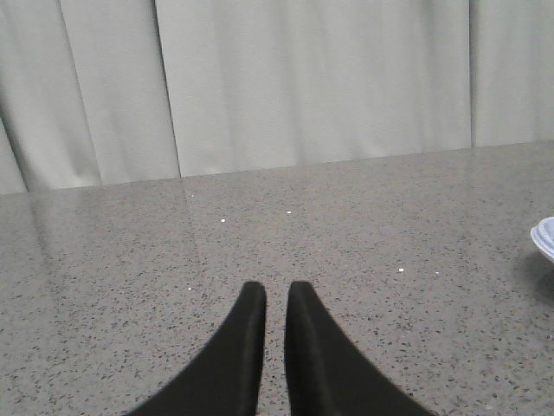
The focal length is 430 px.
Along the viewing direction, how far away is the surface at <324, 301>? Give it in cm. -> ~30 cm
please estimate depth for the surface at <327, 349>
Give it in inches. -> ~3 in
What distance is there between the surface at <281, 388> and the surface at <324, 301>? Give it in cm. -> ~8 cm
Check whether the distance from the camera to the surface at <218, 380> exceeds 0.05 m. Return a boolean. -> True
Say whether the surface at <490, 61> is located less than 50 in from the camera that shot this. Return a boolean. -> True
